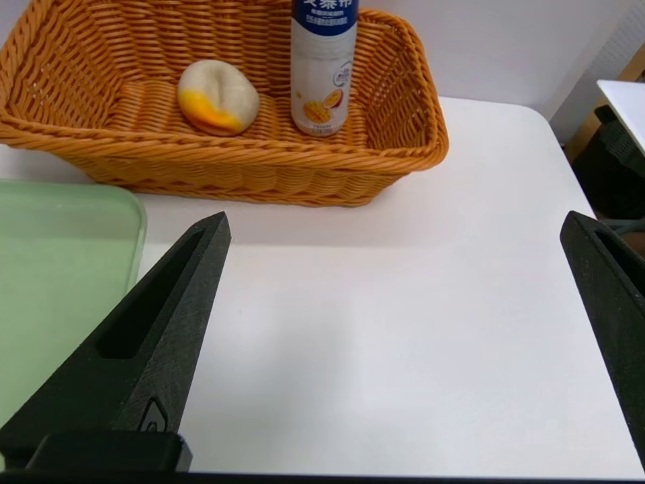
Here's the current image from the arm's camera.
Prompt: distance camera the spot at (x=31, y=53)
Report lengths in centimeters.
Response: 31.0 cm

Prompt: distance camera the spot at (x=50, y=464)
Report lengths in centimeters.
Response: 6.1 cm

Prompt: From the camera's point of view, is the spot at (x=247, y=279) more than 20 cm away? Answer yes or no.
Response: Yes

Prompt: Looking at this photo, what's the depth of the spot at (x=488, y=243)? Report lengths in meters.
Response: 0.371 m

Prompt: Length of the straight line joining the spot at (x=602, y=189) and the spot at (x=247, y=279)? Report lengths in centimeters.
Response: 162.8 cm

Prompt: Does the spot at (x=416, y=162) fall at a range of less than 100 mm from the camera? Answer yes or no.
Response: No

